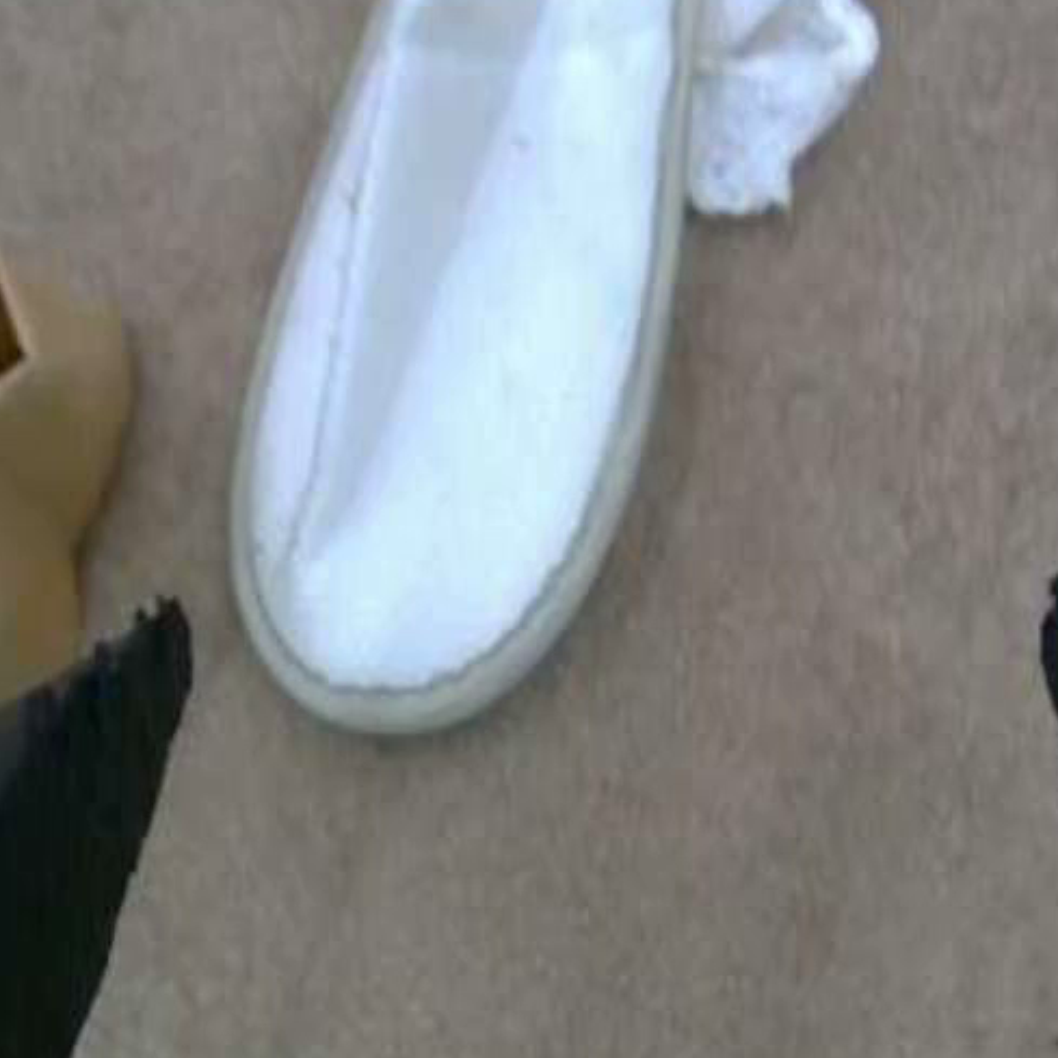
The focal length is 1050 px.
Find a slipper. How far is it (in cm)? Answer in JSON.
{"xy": [453, 394], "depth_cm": 25.9}
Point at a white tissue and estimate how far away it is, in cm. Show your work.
Pixel: (786, 59)
Endpoints: (701, 35), (876, 49)
Span in pixels = sqrt((876 - 701)**2 + (49 - 35)**2) = 176 px
Actual span ~ 4.8 cm
Depth = focal length * actual span / span in pixels = 1050 * 4.8 / 176 = 28.6 cm
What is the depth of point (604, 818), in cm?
26.6
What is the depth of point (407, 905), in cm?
26.3
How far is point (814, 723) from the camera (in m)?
0.269
